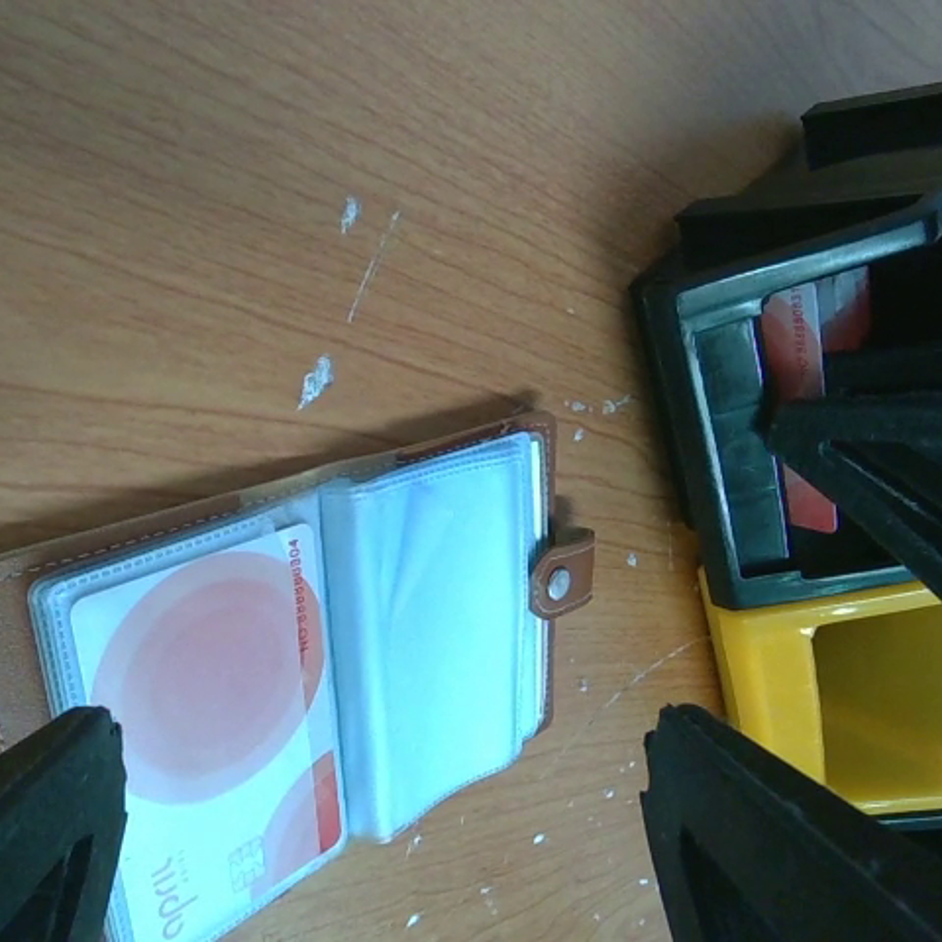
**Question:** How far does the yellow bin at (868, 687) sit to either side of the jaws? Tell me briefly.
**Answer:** Just about 217 millimetres to the right.

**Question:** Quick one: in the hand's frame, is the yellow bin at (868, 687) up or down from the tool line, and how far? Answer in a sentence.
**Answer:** Move the gripper 155 millimetres down.

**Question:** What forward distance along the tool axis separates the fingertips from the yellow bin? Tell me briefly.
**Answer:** 196 millimetres ahead.

